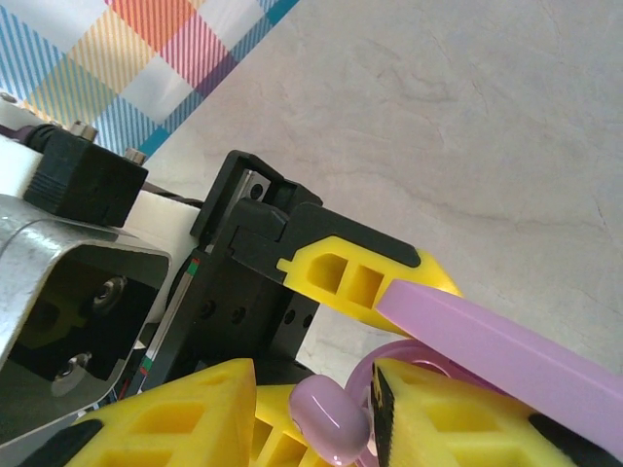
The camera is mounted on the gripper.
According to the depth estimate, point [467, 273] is 37.1cm from the camera.
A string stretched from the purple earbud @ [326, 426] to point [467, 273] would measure 32.4cm.
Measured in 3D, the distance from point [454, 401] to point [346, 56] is 53.1cm.
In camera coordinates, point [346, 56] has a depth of 52.2cm.
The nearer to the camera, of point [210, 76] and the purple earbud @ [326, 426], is the purple earbud @ [326, 426].
